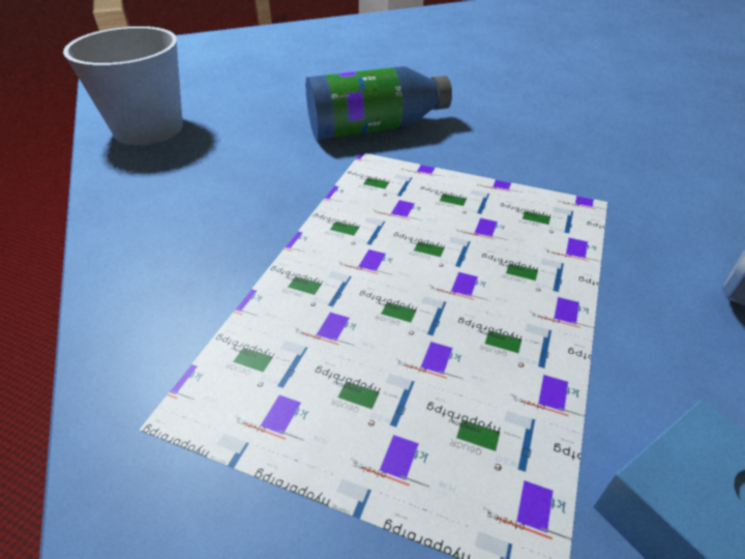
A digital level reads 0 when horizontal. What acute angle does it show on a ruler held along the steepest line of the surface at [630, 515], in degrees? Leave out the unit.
90
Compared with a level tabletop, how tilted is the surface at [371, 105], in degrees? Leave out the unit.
71
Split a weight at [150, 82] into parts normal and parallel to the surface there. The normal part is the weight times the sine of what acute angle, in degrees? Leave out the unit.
10
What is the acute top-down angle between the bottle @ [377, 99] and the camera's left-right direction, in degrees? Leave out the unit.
16
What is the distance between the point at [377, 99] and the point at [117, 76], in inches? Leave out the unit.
8.4
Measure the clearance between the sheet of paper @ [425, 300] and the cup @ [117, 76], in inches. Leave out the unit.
6.8
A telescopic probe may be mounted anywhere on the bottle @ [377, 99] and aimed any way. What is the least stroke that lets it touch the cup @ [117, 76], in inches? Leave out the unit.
4.5
